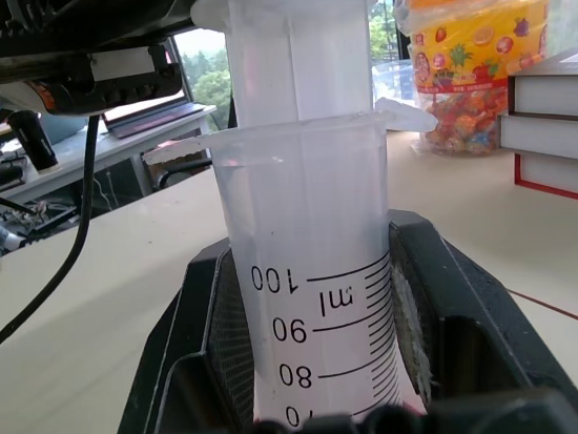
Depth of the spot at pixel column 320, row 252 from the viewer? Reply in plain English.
7.4 cm.
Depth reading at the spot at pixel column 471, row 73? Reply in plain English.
Depth: 44.0 cm.
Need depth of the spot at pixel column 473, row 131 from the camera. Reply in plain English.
47.0 cm.
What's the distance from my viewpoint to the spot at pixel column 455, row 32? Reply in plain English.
The camera is 43.1 cm from the spot at pixel column 455, row 32.
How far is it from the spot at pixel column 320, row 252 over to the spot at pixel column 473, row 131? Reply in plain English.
Straight line: 45.5 cm.
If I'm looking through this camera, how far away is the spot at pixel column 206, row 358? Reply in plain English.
6.0 cm, roughly.
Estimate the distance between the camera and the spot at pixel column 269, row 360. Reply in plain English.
The depth is 8.3 cm.
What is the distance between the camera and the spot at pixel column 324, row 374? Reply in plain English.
Roughly 8.1 cm.
